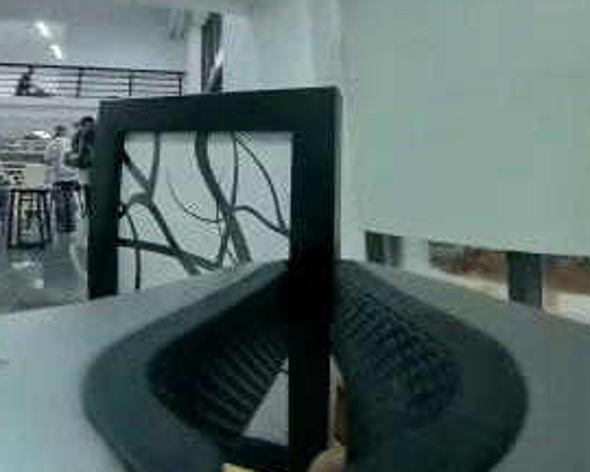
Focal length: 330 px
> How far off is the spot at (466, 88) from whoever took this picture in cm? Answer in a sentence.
The spot at (466, 88) lies at roughly 101cm from the camera.
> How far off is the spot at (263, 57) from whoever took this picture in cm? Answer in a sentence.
The spot at (263, 57) lies at roughly 228cm from the camera.
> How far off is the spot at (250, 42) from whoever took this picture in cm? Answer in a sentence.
The spot at (250, 42) lies at roughly 251cm from the camera.
